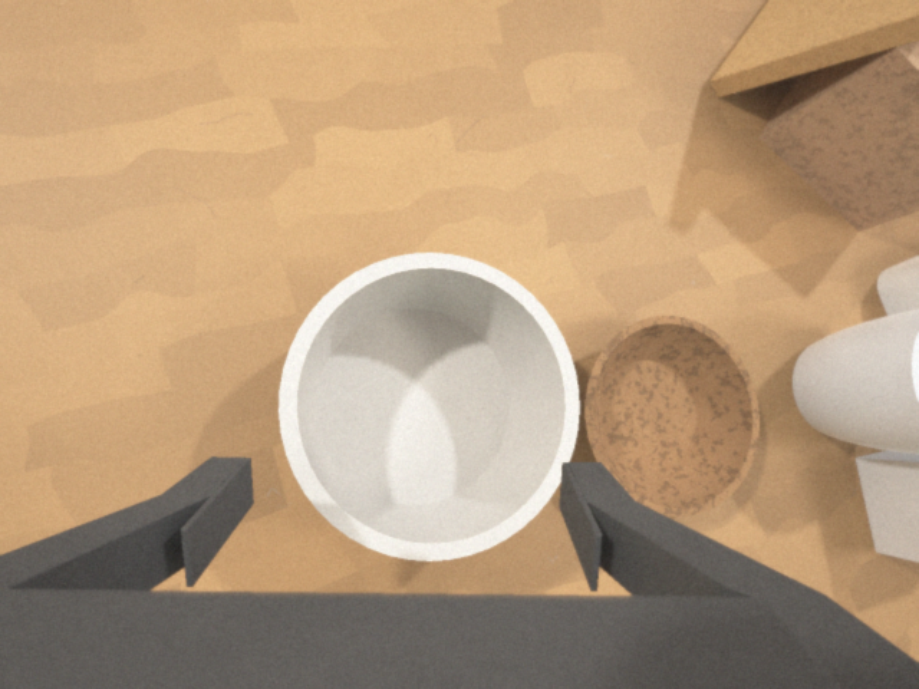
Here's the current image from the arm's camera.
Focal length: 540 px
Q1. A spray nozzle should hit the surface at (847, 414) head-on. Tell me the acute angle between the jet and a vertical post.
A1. Approximately 85°

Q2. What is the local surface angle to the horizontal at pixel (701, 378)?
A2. Approximately 49°

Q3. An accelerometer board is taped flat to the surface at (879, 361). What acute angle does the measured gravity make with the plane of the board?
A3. Approximately 1°

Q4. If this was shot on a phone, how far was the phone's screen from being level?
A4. Approximately 16°

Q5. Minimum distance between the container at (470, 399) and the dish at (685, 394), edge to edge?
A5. Approximately 17mm

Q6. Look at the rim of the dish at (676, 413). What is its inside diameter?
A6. Approximately 73mm

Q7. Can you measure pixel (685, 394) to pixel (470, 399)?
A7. Approximately 99mm

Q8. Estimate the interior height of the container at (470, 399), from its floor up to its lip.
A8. Approximately 41mm

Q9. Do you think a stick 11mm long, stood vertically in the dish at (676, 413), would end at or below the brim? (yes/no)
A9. Yes

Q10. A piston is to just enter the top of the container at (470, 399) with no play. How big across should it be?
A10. Approximately 84mm

